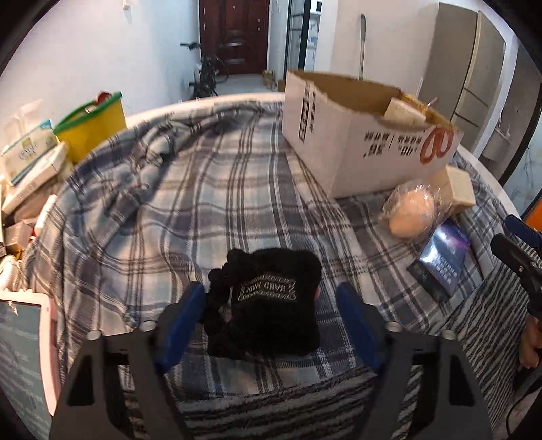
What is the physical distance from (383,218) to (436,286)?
0.084m

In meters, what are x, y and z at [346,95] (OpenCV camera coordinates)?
(0.105, -0.185, 0.233)

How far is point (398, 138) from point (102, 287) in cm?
27.9

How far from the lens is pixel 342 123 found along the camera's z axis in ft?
0.454

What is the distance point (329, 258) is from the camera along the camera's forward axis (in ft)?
0.525

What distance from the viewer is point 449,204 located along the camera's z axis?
6.47 inches

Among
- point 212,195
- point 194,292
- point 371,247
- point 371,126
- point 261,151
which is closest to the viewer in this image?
point 194,292

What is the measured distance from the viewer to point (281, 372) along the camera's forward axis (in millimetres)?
105

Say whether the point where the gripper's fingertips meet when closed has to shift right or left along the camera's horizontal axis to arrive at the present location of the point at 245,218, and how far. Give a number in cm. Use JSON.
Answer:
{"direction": "left", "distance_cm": 2.2}

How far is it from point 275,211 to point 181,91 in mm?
2337

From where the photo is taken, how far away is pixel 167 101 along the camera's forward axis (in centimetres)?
137.1

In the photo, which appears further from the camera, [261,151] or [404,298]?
[261,151]

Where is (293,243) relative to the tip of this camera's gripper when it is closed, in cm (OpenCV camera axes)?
(1.8, -2.3, 3.8)

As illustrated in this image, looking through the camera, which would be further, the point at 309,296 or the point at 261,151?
the point at 261,151

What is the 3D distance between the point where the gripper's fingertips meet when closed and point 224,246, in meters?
0.052

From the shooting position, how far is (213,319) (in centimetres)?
10.7

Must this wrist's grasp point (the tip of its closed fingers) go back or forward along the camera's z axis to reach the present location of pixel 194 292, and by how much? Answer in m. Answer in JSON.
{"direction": "back", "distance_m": 0.037}

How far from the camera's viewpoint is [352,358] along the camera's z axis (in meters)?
0.114

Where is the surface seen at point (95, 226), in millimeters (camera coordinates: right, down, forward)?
(-165, -2, 144)

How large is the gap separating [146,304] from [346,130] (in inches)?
7.95

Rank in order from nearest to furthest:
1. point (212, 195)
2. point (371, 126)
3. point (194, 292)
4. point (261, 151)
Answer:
point (194, 292) → point (371, 126) → point (212, 195) → point (261, 151)

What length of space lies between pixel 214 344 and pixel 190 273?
58 mm

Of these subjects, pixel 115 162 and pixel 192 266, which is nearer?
pixel 192 266

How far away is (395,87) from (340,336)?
0.352m

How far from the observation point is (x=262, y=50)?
278.0cm

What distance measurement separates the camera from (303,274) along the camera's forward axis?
118 mm

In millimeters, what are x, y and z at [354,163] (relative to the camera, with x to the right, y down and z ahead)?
(74, -57, 168)
